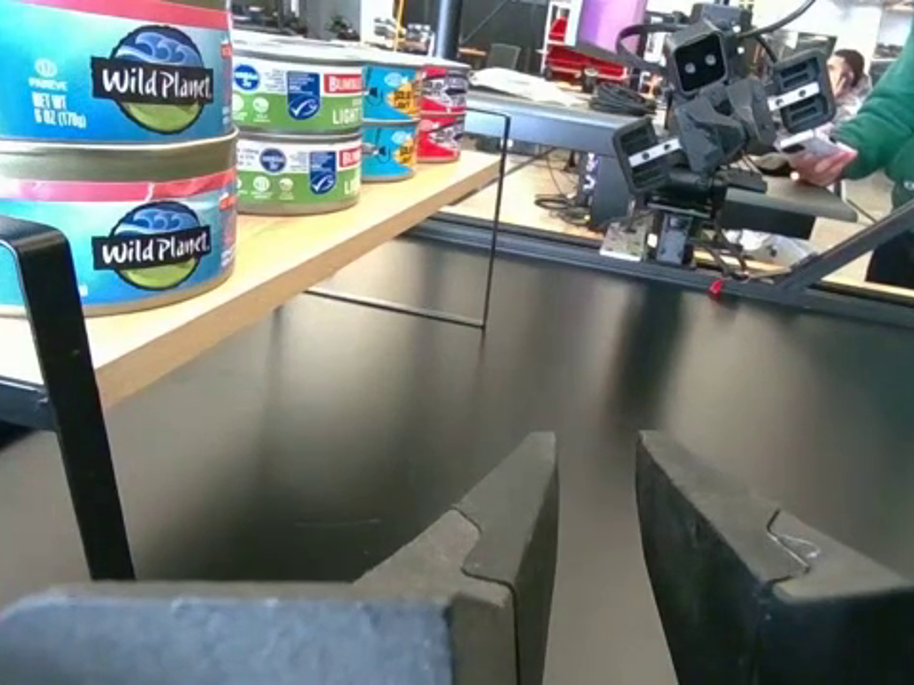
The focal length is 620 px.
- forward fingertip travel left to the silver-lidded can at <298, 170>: 0.17 m.
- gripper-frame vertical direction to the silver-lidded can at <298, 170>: Up.
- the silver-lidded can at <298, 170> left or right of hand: Left.
